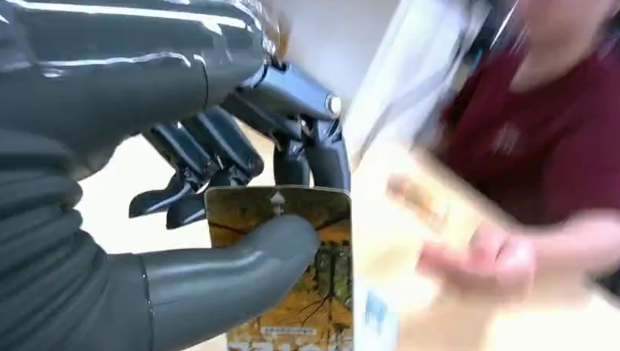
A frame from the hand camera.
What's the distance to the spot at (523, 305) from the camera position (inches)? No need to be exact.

15

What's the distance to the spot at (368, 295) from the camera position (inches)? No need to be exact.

11

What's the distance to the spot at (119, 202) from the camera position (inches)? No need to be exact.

11

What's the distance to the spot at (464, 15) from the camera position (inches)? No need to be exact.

19

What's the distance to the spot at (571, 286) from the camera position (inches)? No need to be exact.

19

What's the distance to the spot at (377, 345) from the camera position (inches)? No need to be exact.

9

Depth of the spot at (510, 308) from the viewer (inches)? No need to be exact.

14

